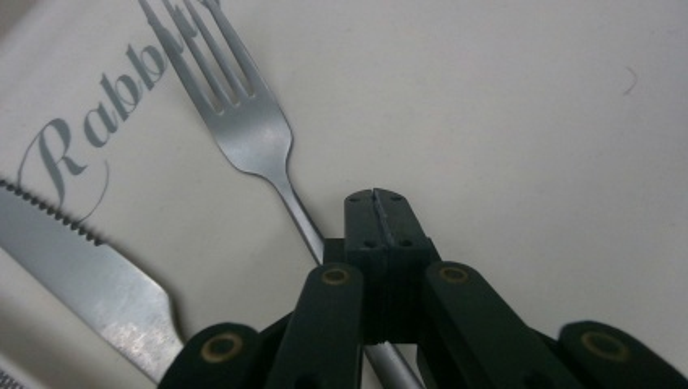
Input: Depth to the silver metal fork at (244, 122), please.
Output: Roughly 119mm.
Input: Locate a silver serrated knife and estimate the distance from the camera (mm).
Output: (80, 268), 108mm
